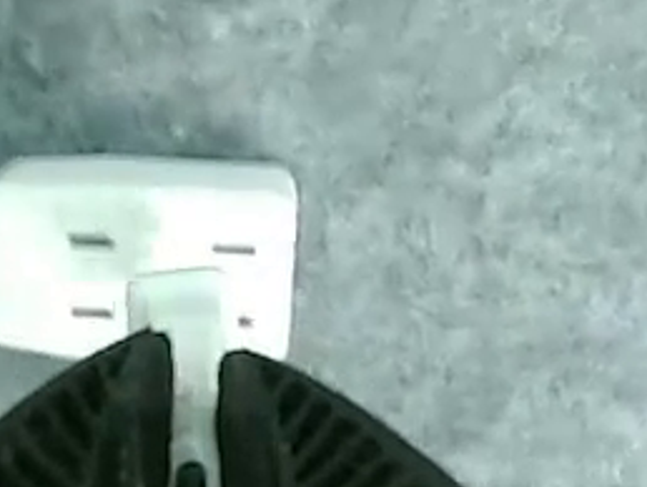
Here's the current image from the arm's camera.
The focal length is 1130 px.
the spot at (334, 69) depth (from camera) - 17.9 cm
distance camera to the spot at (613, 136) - 18.4 cm
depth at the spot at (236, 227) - 17.0 cm
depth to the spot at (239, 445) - 11.9 cm
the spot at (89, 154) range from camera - 18.4 cm
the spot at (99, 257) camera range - 17.0 cm
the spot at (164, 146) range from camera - 18.3 cm
